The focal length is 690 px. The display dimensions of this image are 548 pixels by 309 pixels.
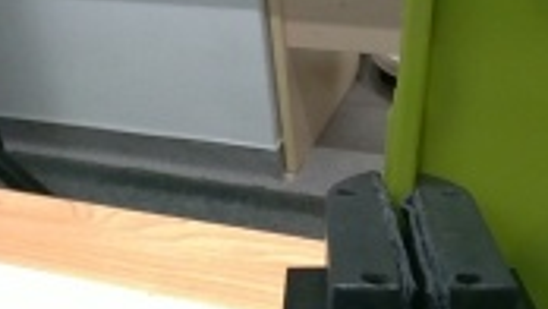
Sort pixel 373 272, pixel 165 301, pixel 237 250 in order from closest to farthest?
pixel 373 272, pixel 165 301, pixel 237 250

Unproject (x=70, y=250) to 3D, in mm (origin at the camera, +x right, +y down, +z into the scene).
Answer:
(-138, 66, 481)

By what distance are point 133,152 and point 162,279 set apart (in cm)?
136.7

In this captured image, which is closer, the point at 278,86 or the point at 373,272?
the point at 373,272

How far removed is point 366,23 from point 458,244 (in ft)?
4.415

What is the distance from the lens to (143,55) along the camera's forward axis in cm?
160.2

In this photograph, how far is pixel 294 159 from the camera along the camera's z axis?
1644 mm

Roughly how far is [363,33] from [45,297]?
1.093 m

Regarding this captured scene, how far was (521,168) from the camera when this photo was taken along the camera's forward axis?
0.115 meters

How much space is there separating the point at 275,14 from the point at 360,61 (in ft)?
2.244

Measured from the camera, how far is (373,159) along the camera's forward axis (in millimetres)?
1689

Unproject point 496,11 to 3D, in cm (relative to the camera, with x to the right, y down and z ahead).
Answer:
(3.6, -2.3, 10.8)

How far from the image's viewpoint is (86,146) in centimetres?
182.1

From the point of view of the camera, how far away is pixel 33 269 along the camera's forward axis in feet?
1.429

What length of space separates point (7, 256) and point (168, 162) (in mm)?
1272

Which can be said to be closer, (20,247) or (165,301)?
(165,301)

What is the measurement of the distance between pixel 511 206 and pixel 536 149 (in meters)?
0.011

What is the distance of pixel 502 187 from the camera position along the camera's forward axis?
0.384 feet

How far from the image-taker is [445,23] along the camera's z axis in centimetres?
10.9

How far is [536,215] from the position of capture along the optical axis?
0.383 ft

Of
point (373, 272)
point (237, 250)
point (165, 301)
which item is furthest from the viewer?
point (237, 250)

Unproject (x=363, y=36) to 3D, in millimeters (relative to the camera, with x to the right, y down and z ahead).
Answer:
(187, -241, 1405)
